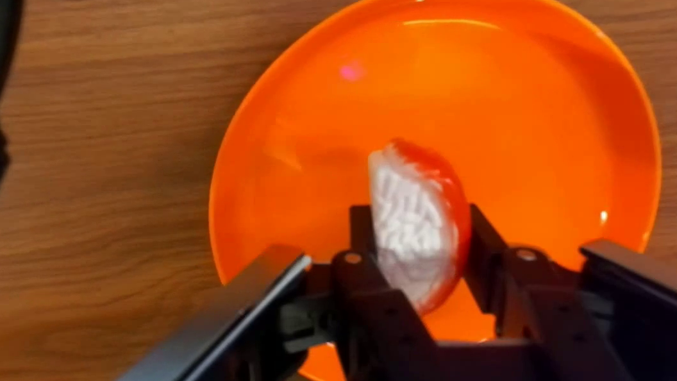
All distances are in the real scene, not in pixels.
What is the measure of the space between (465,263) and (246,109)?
0.320 ft

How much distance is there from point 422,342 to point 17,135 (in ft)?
0.61

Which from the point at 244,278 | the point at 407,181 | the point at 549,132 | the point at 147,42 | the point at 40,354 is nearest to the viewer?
the point at 244,278

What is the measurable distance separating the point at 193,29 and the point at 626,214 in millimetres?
198

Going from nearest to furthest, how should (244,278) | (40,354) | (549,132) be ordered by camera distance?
(244,278) < (549,132) < (40,354)

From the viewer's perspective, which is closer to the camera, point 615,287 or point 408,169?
point 615,287

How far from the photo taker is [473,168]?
209mm

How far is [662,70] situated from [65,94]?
247 millimetres

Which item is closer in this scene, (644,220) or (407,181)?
(407,181)

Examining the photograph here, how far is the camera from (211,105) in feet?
0.63

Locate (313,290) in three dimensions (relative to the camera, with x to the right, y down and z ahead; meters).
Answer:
(-0.006, 0.026, 0.123)

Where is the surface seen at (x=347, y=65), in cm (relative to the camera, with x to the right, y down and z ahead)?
(0.4, -5.0, 18.8)

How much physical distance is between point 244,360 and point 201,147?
0.12 meters

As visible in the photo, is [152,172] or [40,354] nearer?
[152,172]

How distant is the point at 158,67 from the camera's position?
185 mm

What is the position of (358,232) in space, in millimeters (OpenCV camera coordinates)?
(6, 13, 151)

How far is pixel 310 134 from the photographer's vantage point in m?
0.20

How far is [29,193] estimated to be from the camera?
0.656 ft

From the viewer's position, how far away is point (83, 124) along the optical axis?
191mm

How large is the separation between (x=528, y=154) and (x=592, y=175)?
0.102 ft

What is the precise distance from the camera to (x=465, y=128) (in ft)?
0.66

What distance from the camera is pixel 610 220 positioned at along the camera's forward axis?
0.21 m

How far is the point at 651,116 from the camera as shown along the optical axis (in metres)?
0.18
